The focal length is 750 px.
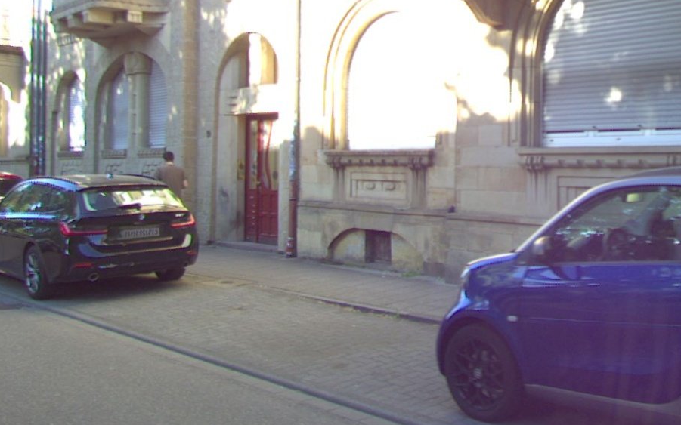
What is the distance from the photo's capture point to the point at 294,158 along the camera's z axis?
1241 centimetres

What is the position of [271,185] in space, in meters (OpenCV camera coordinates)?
(-1.17, -0.48, 13.90)

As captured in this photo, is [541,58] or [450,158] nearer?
[541,58]

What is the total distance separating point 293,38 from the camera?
12.5 m

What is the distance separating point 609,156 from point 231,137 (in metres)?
8.46

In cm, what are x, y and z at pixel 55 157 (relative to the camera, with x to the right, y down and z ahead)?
(-709, -142, 2090)

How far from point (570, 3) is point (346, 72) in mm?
4421

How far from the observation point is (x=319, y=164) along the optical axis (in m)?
12.0

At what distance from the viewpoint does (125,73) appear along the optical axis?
676 inches

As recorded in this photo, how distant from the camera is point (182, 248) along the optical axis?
997 cm

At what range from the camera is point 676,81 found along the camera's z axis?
23.5 feet

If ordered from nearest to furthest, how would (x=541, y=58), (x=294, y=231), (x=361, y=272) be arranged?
(x=541, y=58) < (x=361, y=272) < (x=294, y=231)

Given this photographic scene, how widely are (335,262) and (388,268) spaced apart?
1.14 m

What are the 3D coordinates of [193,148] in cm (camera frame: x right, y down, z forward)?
(-269, -121, 1498)

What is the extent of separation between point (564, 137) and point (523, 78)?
0.81 meters

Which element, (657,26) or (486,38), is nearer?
(657,26)

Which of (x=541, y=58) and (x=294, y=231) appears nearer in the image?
(x=541, y=58)

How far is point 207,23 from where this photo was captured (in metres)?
14.7

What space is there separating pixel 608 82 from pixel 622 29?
577mm

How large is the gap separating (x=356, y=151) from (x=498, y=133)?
115 inches

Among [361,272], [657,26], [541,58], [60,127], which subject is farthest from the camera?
[60,127]

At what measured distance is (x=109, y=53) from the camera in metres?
17.3

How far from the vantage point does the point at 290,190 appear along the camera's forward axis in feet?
40.9
